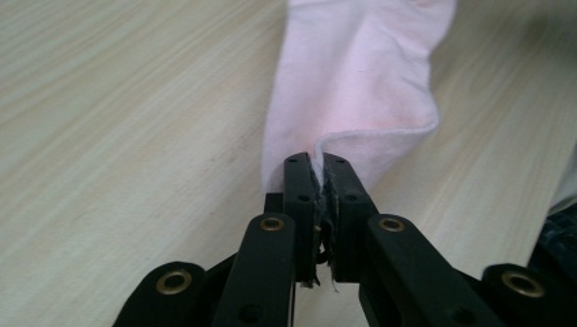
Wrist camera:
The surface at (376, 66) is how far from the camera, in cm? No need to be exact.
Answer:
17 cm.
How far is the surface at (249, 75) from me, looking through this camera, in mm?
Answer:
180 mm.
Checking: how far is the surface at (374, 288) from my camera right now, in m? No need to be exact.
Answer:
0.07 m.
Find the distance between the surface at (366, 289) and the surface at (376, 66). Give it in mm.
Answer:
132 mm.
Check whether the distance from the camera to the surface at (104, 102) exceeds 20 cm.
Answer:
No.
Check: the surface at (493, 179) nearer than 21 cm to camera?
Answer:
Yes.
